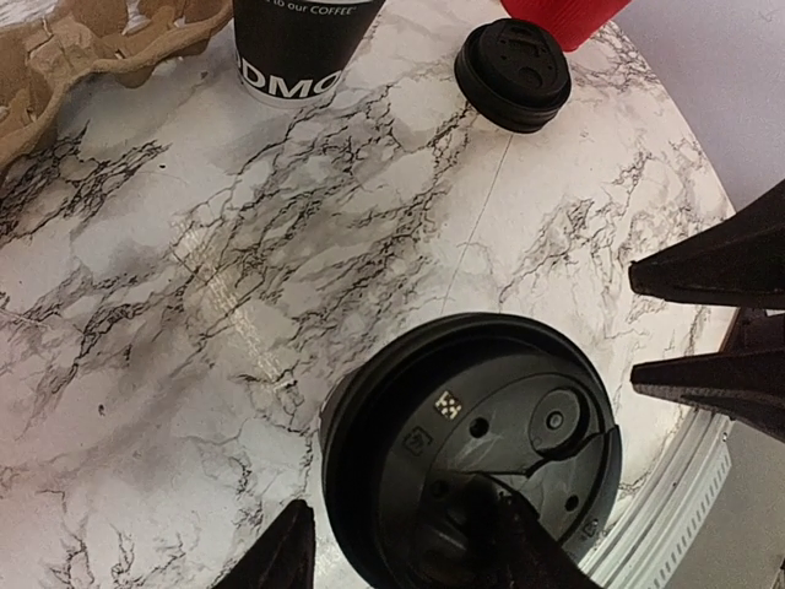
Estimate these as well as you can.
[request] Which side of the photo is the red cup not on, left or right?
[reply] left
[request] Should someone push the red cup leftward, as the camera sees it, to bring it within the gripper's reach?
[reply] yes
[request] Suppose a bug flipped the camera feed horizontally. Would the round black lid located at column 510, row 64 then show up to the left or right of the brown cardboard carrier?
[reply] left
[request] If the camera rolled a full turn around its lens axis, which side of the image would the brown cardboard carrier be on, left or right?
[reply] left
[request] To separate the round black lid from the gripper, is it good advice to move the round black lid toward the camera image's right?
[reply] yes
